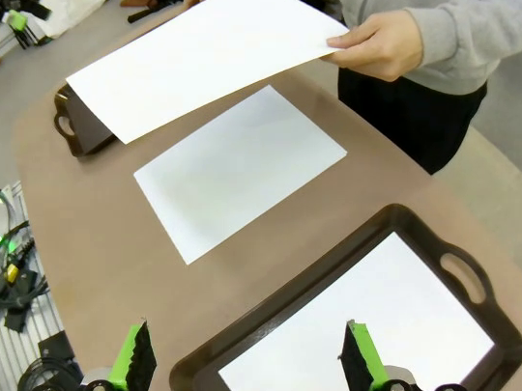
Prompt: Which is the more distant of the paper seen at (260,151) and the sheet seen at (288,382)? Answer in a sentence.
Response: From the camera's viewpoint, the farther of the paper seen at (260,151) and the sheet seen at (288,382) is the paper.

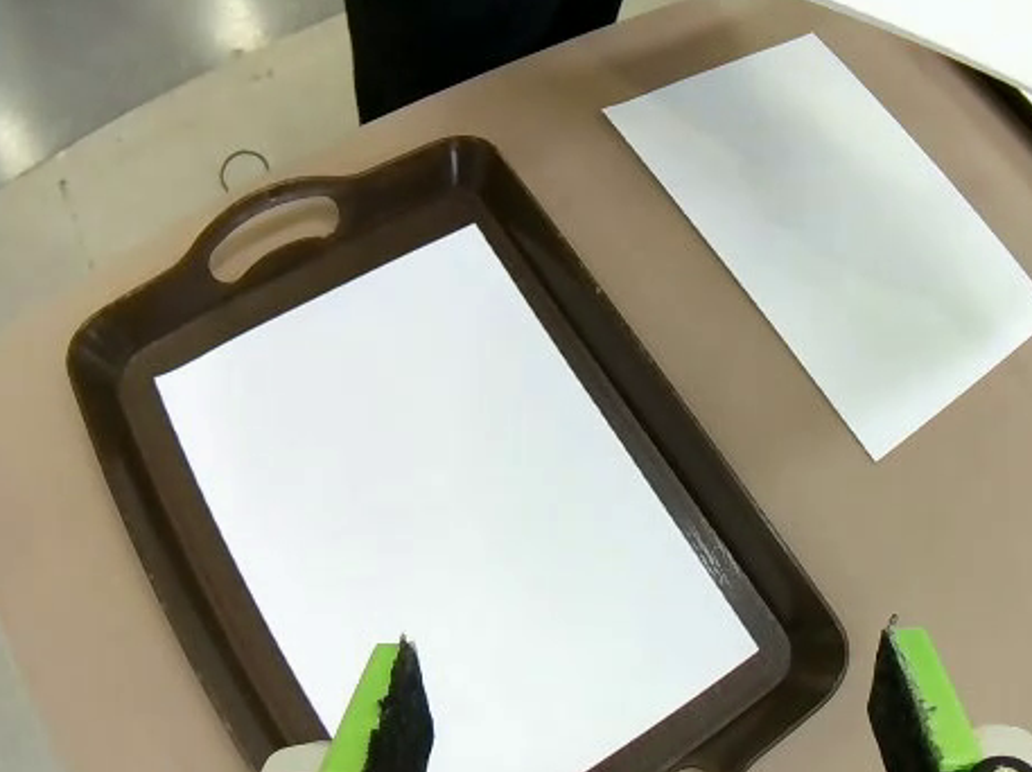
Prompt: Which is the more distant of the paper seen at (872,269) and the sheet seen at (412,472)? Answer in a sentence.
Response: From the camera's viewpoint, the farther of the paper seen at (872,269) and the sheet seen at (412,472) is the paper.

